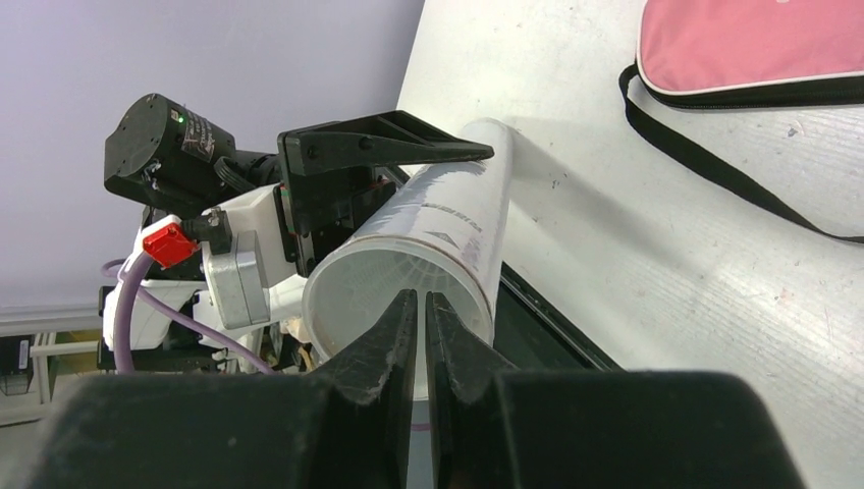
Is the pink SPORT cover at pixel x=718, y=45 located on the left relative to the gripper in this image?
No.
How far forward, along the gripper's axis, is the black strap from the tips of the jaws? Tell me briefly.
0.191m or so.
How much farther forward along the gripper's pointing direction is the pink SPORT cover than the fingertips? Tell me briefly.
About 0.226m, forward only.
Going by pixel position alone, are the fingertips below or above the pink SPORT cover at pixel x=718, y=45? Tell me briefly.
The fingertips appear below the pink SPORT cover at pixel x=718, y=45 in the image.
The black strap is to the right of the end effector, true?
Yes.
